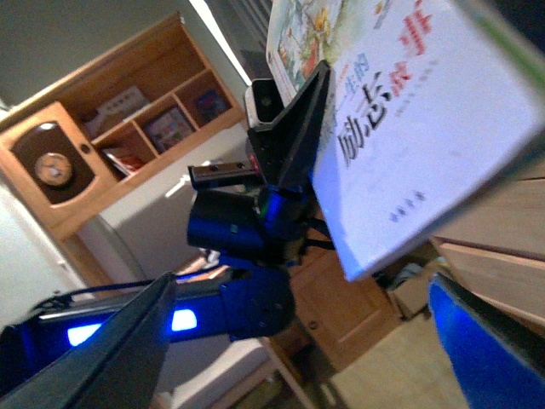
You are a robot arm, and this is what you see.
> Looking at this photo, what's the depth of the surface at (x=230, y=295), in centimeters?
roughly 32.7 centimetres
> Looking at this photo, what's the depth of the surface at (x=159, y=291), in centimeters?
roughly 9.5 centimetres
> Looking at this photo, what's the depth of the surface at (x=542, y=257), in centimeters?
roughly 53.0 centimetres
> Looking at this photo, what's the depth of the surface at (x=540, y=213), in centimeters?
roughly 47.1 centimetres
